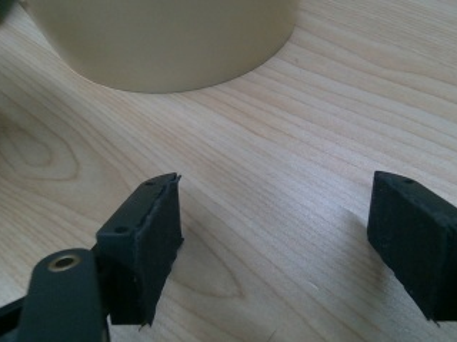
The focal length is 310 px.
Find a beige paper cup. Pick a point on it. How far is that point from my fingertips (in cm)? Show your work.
Where the fingertips would meet: pixel (272, 188), depth ≈ 11.2 cm
Beige paper cup: pixel (144, 46), depth ≈ 11.6 cm
Ahead = object depth − fingertip depth = 11.6 − 11.2 = 0.4 cm
Right of the fingertips ≈ -4.8 cm
Down from the fingertips ≈ -5.4 cm
Distance = √(ahead² + right² + down²) = √(0.4² + (-4.8)² + (-5.4)²) = 7.2 cm
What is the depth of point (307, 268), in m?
0.100
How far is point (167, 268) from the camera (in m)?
0.077
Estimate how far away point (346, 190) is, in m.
0.114
